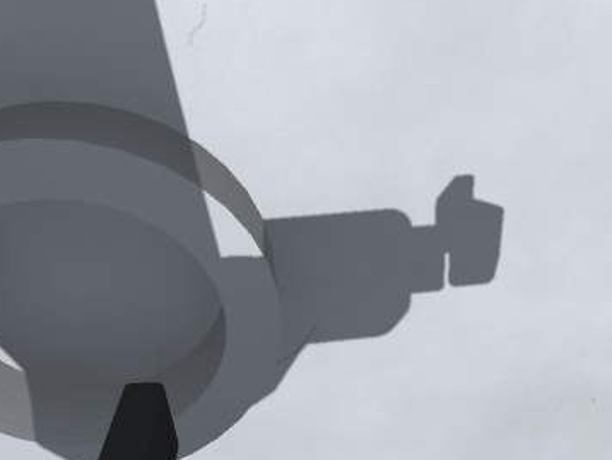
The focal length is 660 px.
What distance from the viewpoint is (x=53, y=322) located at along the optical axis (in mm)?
190

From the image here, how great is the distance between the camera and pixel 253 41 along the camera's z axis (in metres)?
0.158

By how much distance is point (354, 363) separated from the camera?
21.2 centimetres

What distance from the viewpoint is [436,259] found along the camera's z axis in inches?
7.68

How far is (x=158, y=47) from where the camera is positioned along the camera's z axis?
15.6cm

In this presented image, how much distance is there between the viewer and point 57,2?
0.487 feet

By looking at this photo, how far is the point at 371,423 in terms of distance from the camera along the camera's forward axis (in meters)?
0.226
